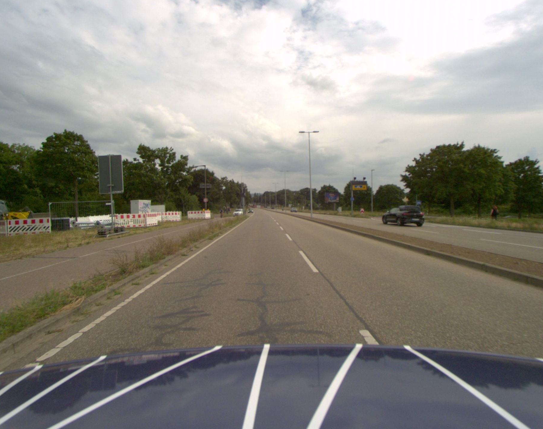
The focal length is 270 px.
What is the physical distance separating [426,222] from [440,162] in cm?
3082

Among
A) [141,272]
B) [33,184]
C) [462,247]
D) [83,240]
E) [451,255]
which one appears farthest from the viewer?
[33,184]

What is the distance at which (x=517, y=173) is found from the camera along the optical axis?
2111 inches

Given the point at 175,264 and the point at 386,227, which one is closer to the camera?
the point at 175,264

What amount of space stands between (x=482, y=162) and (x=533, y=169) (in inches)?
691

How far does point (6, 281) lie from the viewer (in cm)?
610

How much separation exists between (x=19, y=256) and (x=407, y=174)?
54261mm

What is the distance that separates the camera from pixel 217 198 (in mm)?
73436

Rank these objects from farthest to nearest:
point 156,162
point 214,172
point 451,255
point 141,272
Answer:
point 214,172
point 156,162
point 451,255
point 141,272

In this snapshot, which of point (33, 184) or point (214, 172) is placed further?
point (214, 172)

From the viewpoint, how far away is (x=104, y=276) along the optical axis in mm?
6501

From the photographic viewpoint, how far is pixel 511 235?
667 inches

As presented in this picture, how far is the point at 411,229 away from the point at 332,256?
13267 mm

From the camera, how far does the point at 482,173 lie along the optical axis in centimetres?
3990

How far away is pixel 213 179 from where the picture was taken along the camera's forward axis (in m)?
73.0

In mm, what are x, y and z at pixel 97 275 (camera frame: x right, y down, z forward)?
(-4164, 1454, 6454)

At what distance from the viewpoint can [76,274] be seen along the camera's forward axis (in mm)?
6639

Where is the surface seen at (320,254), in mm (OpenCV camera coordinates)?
(1704, 1401, 9691)

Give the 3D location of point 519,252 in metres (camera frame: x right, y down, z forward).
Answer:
(9.10, 1.37, 10.22)

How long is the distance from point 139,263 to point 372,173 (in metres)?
50.9

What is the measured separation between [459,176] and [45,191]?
70993mm

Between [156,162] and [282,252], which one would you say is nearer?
[282,252]

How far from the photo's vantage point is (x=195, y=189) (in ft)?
233
